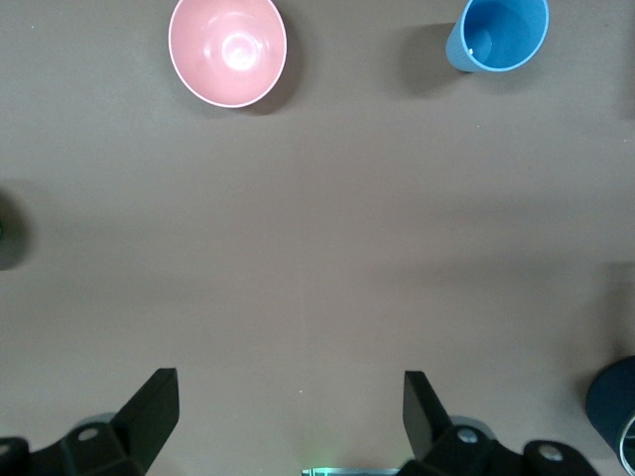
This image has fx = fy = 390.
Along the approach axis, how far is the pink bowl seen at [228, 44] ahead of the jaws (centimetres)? 34 centimetres.
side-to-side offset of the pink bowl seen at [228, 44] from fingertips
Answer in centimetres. 10 centimetres left.
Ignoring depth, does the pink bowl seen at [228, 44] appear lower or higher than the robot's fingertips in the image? Higher.
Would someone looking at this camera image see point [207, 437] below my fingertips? Yes.
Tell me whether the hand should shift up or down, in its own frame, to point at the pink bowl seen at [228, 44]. Up.
